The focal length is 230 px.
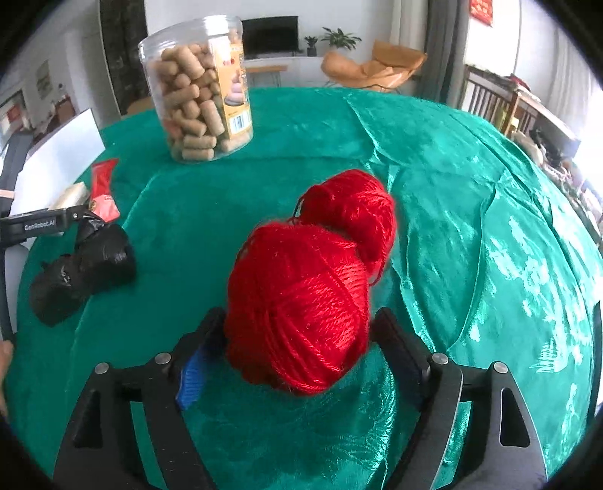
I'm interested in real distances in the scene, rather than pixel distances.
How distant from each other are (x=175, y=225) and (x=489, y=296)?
0.760ft

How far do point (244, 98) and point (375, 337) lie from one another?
233 millimetres

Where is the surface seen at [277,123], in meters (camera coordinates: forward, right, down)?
(0.267, -0.028, -0.162)

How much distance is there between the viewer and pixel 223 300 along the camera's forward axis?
0.399ft

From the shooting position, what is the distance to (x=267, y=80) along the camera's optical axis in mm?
2054

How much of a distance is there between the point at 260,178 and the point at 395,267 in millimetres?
129

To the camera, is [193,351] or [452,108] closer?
[193,351]

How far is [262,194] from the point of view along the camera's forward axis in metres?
0.176

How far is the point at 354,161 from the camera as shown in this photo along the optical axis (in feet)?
0.674

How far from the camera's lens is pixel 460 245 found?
0.466 feet

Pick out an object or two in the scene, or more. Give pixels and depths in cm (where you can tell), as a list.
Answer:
- red yarn (302, 302): 7.6 cm
- black crumpled bag (83, 271)

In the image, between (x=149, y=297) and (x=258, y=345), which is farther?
(x=149, y=297)

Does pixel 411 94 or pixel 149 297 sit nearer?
pixel 149 297

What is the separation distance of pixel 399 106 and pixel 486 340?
1.333 feet

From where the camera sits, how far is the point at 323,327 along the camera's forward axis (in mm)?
75

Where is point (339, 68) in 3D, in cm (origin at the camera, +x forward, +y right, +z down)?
(136.1, 31.4, -138.7)

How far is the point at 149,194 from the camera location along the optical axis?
18.6 centimetres

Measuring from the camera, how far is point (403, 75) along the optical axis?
128.5 cm
